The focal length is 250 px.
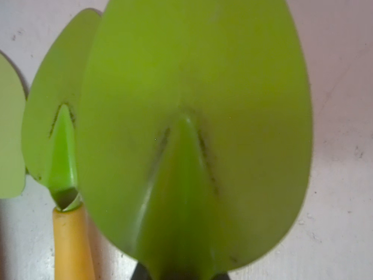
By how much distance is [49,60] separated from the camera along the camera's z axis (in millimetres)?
148

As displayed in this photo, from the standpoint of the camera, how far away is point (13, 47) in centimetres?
15.7

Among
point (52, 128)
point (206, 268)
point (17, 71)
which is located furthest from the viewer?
point (17, 71)

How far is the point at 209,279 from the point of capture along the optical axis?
7.8 cm

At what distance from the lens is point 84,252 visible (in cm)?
14.8

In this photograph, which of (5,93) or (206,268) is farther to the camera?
(5,93)

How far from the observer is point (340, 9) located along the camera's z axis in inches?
5.89

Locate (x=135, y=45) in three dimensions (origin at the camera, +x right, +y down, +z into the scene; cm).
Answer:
(-1.4, -2.4, 6.5)

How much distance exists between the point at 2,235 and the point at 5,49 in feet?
0.39

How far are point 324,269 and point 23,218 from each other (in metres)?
0.20

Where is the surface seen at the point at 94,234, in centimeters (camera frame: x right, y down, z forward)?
(-6.2, 5.8, 17.1)

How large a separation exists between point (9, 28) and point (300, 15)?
0.607ft

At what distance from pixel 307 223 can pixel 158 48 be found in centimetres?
15.0

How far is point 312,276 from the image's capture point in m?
0.17

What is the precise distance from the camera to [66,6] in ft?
0.50

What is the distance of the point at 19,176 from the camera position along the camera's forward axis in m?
0.16

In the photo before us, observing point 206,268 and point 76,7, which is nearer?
point 206,268
